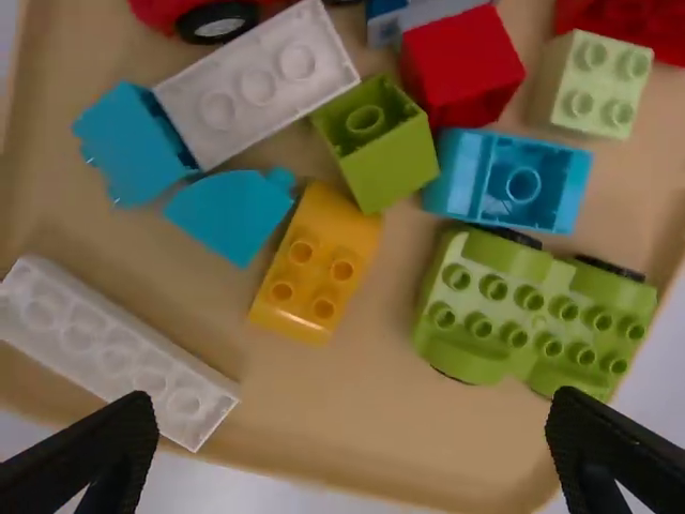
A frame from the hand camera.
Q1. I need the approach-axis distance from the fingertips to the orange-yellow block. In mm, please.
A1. 69 mm

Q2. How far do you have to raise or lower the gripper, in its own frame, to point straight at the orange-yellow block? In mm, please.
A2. 9 mm up

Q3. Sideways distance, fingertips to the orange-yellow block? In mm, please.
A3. 10 mm to the left

